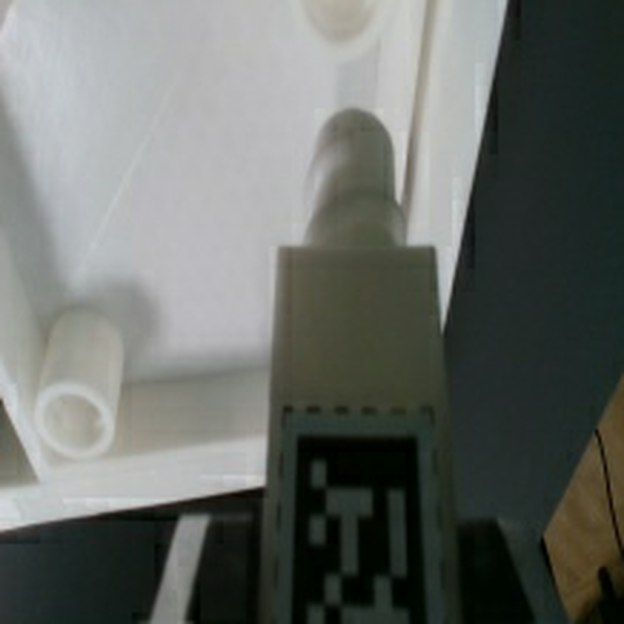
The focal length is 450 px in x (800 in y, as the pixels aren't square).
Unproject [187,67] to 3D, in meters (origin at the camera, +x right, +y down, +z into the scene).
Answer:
(-0.046, -0.051, 0.167)

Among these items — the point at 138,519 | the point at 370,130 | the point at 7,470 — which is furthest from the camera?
the point at 138,519

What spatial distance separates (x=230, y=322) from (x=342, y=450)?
6.41 inches

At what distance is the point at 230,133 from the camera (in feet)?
0.594

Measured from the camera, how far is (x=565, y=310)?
257 millimetres

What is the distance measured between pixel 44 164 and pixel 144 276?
0.154 feet

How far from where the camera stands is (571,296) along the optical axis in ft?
0.826

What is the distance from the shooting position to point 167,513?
29.9cm

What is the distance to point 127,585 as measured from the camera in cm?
33.4

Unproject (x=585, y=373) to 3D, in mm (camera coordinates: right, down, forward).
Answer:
(174, 22, 286)

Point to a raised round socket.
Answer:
[81,384]

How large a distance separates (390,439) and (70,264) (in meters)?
0.175

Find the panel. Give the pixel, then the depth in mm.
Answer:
(167, 196), 190 mm

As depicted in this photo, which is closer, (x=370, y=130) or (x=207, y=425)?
(x=370, y=130)

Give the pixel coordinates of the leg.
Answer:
[356,339]

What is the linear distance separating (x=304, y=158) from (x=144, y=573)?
0.762 feet

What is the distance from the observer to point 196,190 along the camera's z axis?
0.626ft

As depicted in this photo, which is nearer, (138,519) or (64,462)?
(64,462)

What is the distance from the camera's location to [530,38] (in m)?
0.179

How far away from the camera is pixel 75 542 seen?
0.300m
